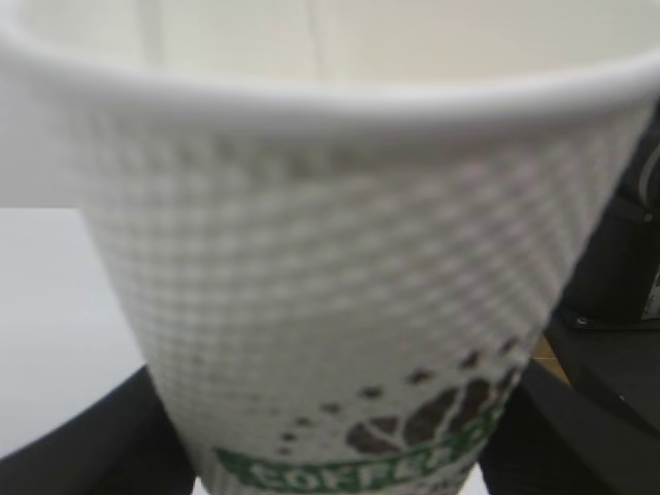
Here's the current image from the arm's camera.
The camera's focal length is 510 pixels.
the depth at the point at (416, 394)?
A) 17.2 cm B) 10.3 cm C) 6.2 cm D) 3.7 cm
C
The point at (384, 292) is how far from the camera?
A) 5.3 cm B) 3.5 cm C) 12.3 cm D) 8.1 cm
A
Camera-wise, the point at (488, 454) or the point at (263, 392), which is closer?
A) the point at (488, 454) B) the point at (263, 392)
B
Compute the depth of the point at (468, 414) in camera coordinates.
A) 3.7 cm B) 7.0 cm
B
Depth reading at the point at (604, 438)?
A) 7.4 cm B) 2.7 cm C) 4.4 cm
A
